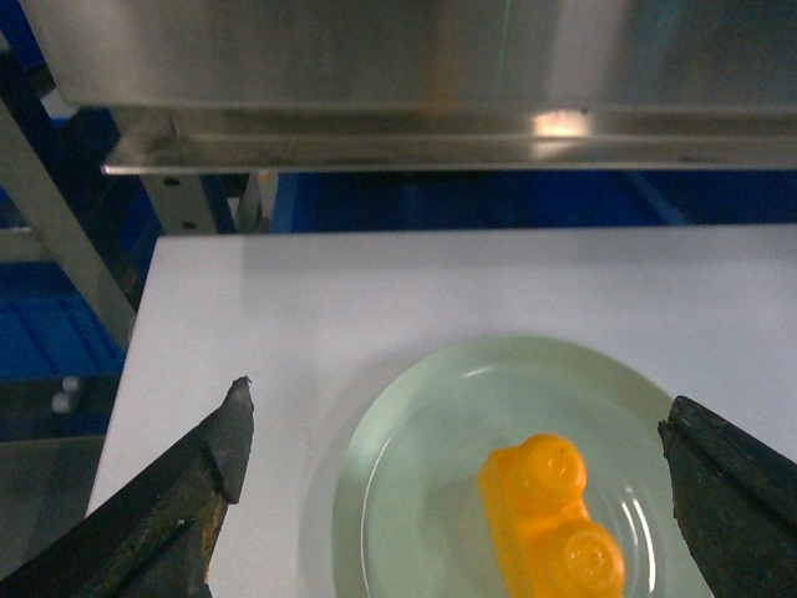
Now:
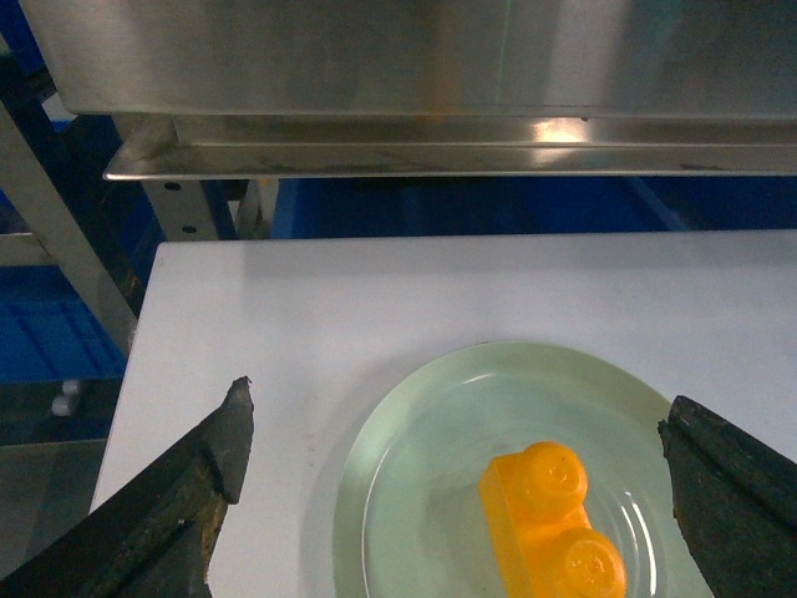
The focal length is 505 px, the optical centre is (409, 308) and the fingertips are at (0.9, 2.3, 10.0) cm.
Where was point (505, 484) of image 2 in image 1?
[504, 476]
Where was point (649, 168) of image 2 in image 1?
[650, 162]
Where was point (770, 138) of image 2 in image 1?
[772, 132]
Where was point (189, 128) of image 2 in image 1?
[188, 122]
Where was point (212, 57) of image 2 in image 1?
[210, 50]
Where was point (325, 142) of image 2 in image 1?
[324, 136]
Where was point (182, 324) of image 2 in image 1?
[180, 318]
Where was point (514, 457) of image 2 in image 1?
[513, 450]
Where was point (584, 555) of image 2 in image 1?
[583, 546]
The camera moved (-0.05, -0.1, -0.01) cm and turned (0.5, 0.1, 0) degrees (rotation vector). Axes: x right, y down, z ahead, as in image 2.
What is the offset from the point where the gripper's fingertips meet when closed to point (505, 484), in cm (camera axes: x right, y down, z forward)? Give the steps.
Match in image 1: (504, 476)
Lens distortion: small
Corrected for the turn = (504, 476) rotated by (-0.5, -0.1, 0) degrees = (503, 481)
Shift in y = 481 - 484 = -3 px, too small to triangulate
Estimated depth ≈ 18.8 cm
Right of the camera = (x - centre x) * depth / focal length = (505 - 409) * 18.8 / 505 = 3.6 cm
Down from the camera = (y - centre y) * depth / focal length = (484 - 308) * 18.8 / 505 = 6.6 cm
From the fingertips = (right, down, depth) - fingertips = (3.6, 6.6, 18.8) - (0.9, 2.3, 10.0) = (2.7, 4.3, 8.8) cm
Between the fingers? no
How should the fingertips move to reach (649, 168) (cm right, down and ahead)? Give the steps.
Match in image 1: (650, 162)
Lens distortion: small
Corrected for the turn = (650, 162) rotated by (-0.5, -0.1, 0) degrees = (648, 167)
Shift in x = 648 - 649 = -1 px, too small to triangulate
Estimated depth ≈ 25.8 cm
Right of the camera = (x - centre x) * depth / focal length = (649 - 409) * 25.8 / 505 = 12.3 cm
Down from the camera = (y - centre y) * depth / focal length = (168 - 308) * 25.8 / 505 = -7.2 cm
From the fingertips = (right, down, depth) - fingertips = (12.3, -7.2, 25.8) - (0.9, 2.3, 10.0) = (11.4, -9.5, 15.8) cm
Between the fingers? no
